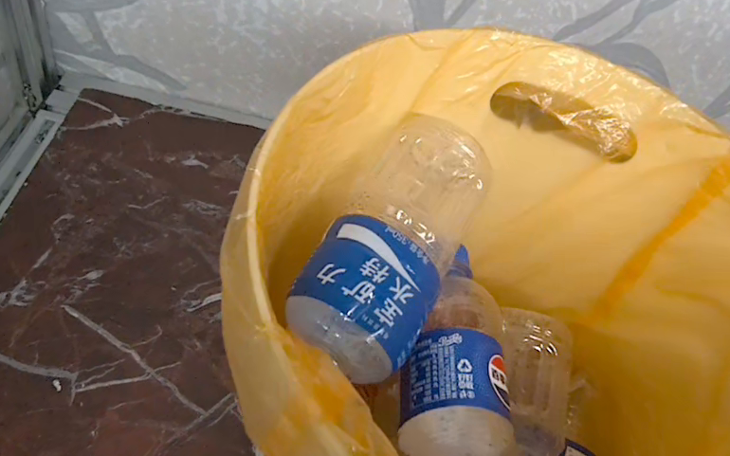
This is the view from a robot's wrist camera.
Query: Guess how far the spot at pixel <385, 286> is from the lens.
Result: Somewhere near 0.289 m.
Query: Report the depth value at the spot at pixel <706, 98>.
Result: Close to 0.619 m.
Query: What's the camera depth reading for the spot at pixel <319, 289>?
Result: I'd estimate 0.289 m.
Query: The spot at pixel <436, 318> to the spot at pixel <186, 246>, how far?
Result: Roughly 0.314 m.
